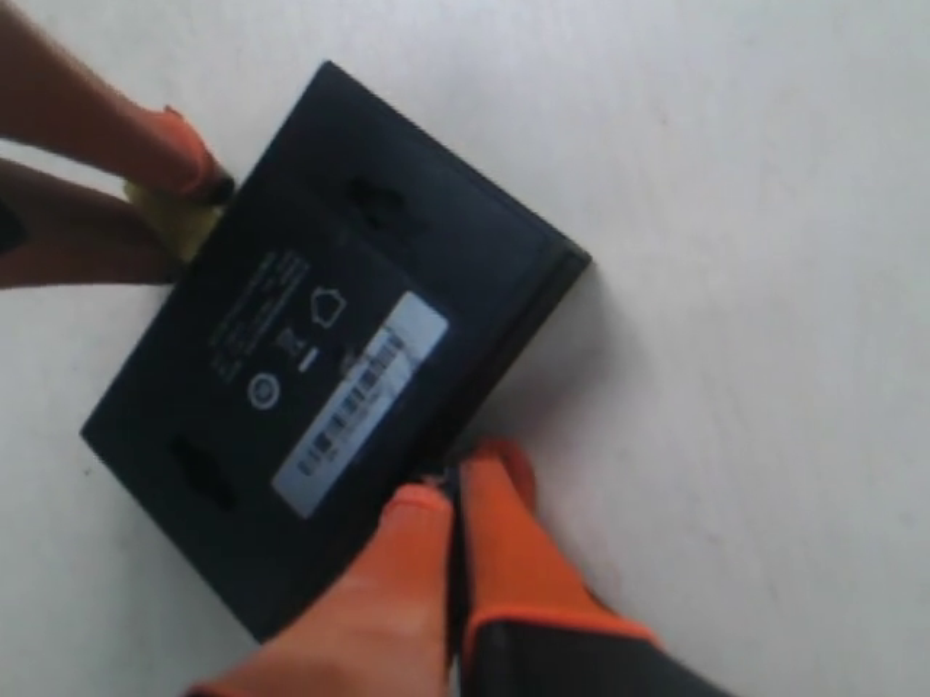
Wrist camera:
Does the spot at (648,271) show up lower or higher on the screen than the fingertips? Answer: In the picture, the spot at (648,271) appears higher than the fingertips.
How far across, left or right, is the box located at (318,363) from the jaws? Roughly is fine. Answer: From here, 2 cm to the left.
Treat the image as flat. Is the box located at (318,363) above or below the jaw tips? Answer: The box located at (318,363) appears above the jaw tips in the image.
